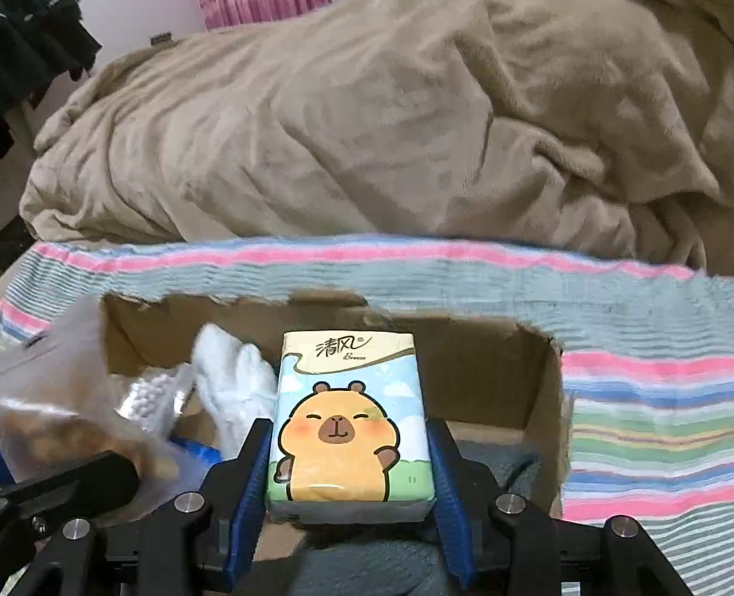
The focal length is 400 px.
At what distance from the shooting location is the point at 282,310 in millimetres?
175

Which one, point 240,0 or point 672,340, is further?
point 240,0

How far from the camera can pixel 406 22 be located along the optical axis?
0.851 feet

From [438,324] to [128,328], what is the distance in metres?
0.20

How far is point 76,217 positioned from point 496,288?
0.59 metres

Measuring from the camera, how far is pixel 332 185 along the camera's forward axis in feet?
0.97

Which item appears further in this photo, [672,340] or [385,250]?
[385,250]

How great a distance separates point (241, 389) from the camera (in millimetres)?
164

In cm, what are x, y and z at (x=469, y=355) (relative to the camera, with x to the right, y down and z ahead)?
(4.2, 2.3, 15.6)

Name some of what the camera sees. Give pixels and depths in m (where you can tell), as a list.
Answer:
- rumpled tan blanket (419, 116): 0.248 m
- open cardboard box (540, 410)
- striped towel (707, 417)

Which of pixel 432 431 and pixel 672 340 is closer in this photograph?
pixel 432 431

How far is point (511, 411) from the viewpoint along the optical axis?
16.6 cm

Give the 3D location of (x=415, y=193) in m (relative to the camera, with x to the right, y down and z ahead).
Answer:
(0.034, -0.072, 0.264)

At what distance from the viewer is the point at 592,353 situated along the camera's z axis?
0.648ft

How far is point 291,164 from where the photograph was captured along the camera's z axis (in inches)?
12.01

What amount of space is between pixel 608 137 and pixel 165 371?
12.46 inches

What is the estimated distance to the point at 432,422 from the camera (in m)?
0.11

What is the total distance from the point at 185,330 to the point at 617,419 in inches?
9.57
